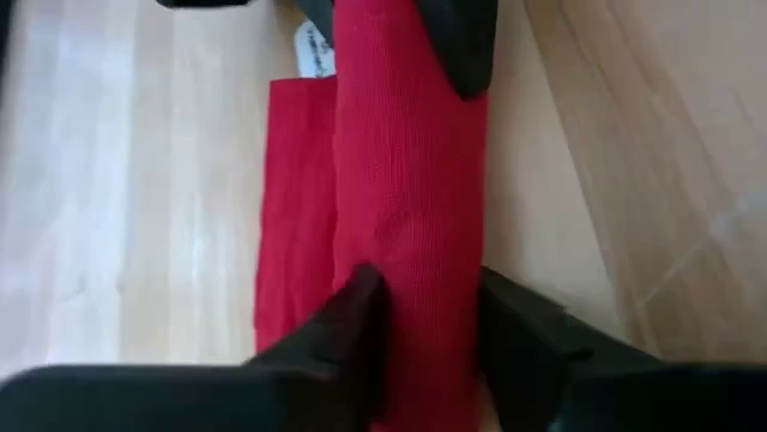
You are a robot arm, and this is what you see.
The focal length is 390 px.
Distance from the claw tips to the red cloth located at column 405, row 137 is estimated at 4.2 centimeters.
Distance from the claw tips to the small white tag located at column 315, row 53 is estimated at 11.0 centimeters.
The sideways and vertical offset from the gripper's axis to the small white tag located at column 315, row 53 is 4.0 centimeters left and 6.6 centimeters up.
